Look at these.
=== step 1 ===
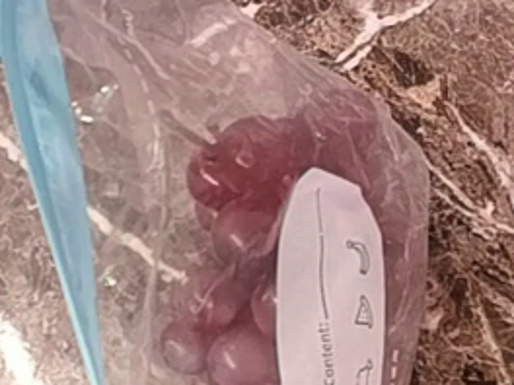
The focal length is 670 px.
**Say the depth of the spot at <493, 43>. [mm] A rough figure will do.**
268mm, roughly.

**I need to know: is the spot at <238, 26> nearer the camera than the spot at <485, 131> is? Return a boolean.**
false

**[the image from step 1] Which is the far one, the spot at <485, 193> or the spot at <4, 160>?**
Looks like the spot at <4, 160>.

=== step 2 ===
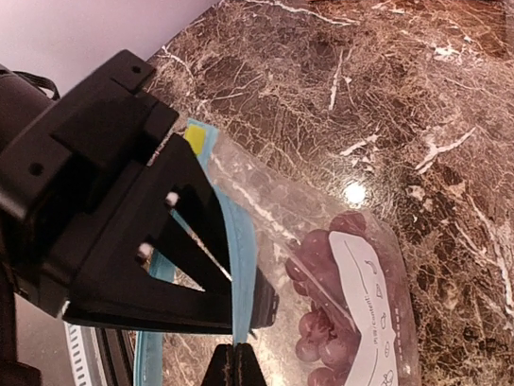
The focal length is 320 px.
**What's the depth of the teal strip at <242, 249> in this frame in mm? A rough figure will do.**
Approximately 118mm.

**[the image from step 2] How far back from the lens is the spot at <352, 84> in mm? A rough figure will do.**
Looks like 318mm.

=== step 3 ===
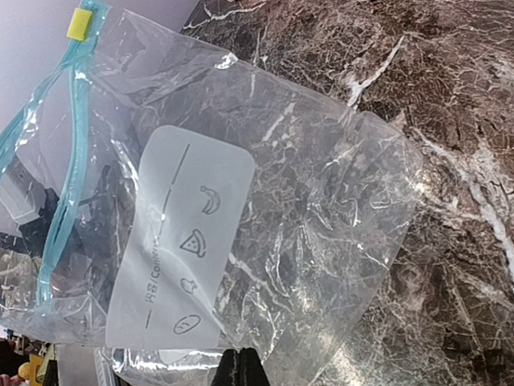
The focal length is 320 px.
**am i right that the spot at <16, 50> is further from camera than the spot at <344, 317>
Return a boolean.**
true

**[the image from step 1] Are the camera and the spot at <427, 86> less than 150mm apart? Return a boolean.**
false

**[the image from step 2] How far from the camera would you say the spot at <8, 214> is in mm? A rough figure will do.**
53mm.

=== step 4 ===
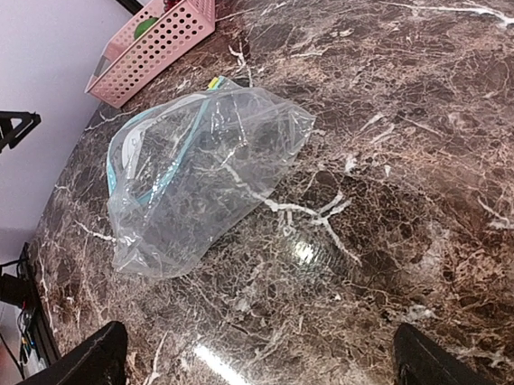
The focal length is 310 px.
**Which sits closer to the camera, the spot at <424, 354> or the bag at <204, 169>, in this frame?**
the spot at <424, 354>

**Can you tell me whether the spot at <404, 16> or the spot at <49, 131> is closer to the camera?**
Closer: the spot at <404, 16>

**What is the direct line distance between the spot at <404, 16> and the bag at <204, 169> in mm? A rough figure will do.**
Roughly 251mm in a straight line.

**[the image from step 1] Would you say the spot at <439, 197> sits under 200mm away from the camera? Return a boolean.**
false

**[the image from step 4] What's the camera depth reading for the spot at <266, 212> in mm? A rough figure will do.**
Close to 258mm.

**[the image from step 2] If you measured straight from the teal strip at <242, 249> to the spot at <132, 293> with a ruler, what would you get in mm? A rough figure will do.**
That's roughly 45mm.

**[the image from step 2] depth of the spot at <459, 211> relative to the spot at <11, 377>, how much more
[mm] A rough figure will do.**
Around 168mm deeper.

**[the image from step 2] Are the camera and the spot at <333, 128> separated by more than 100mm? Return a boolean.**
true

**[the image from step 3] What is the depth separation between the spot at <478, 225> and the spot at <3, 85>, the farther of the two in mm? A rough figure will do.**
The spot at <3, 85> is 355mm farther back.

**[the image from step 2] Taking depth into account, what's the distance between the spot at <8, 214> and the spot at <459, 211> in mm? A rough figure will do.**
About 273mm.

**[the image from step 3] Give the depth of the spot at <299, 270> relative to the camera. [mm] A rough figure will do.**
Close to 175mm.

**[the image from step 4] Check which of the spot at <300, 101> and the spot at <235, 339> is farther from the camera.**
The spot at <300, 101> is further away.

